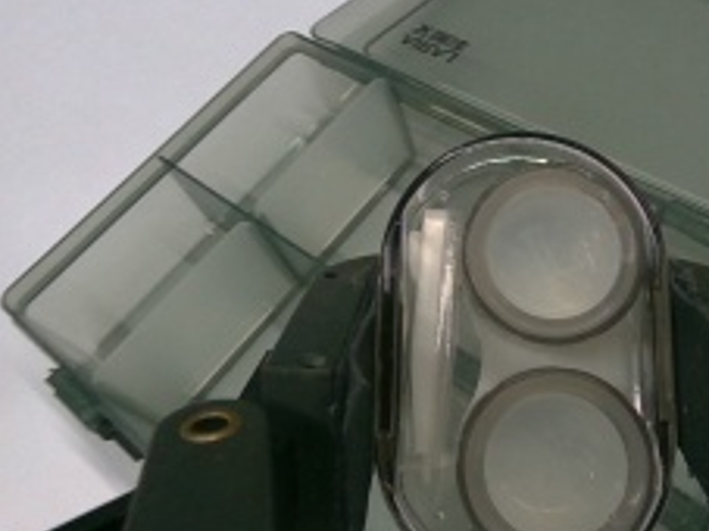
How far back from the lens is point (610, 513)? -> approximately 7.3 centimetres
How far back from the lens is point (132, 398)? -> approximately 20.4 centimetres
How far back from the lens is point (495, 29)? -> approximately 26.7 centimetres
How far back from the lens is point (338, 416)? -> approximately 7.0 centimetres
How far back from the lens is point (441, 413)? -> approximately 8.1 centimetres
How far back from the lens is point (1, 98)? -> approximately 34.3 centimetres
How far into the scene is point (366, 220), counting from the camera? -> approximately 24.4 centimetres
